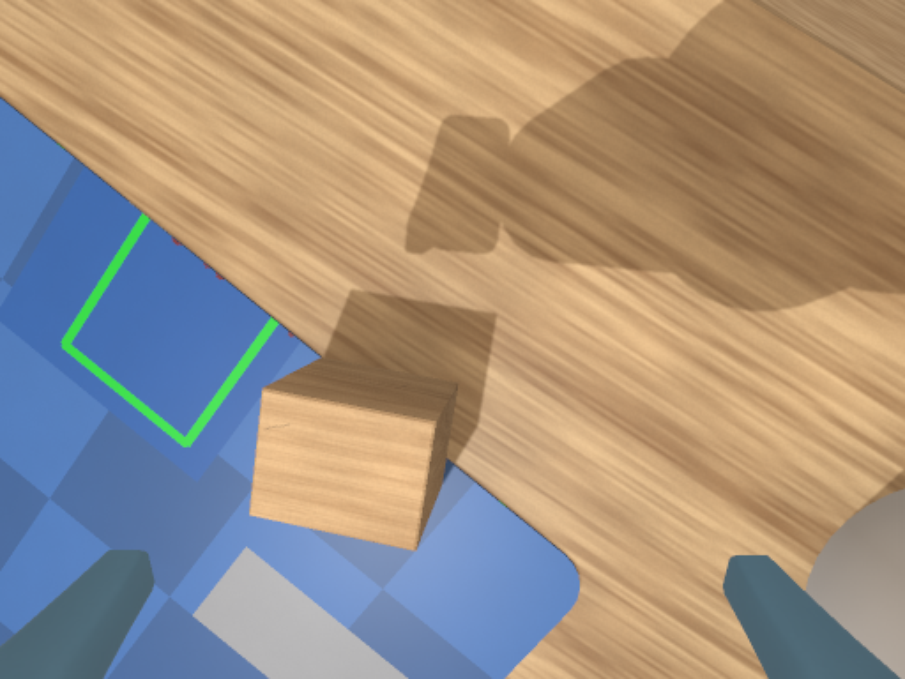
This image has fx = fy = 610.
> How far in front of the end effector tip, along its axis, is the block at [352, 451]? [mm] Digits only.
54
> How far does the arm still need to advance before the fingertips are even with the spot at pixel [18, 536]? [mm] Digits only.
102
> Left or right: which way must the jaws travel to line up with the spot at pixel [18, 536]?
left
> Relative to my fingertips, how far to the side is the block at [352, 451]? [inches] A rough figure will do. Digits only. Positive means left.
+1
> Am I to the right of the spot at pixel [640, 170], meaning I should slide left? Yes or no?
no
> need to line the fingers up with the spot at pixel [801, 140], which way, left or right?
right
